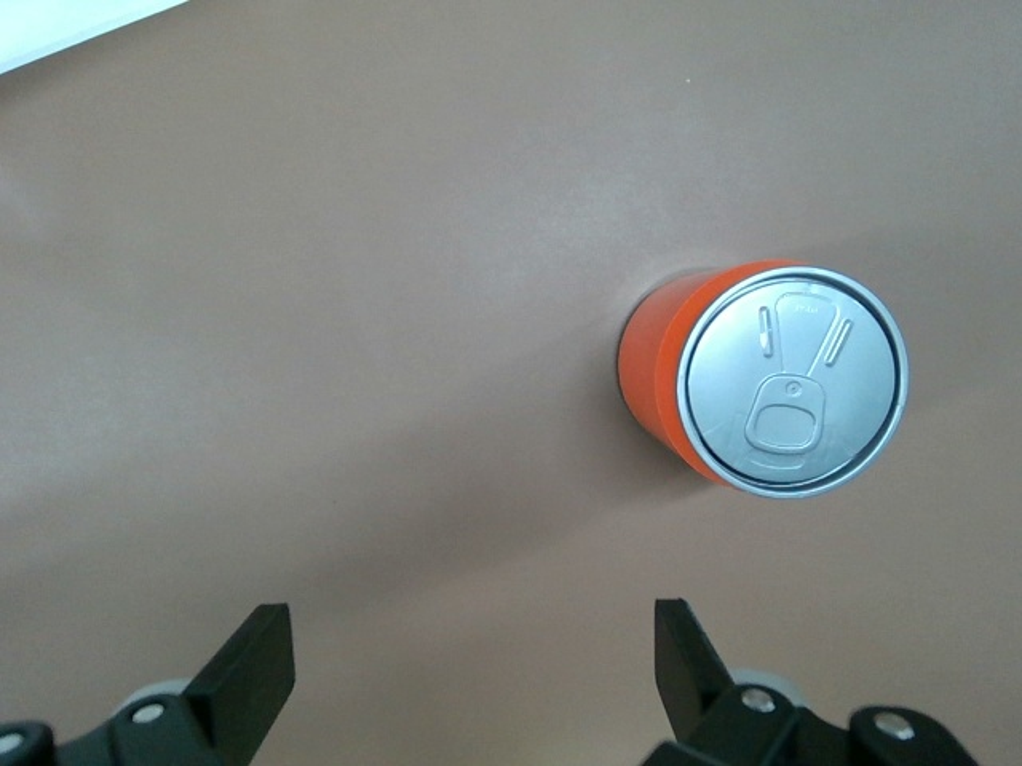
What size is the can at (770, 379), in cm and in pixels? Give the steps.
True size ≈ 23.3 cm
Opposite edges: (620, 379), (907, 379)
Size in pixels = 907 − 620 = 287 px
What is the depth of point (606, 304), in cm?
62.5
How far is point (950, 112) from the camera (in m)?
0.598
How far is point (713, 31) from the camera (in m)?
0.590
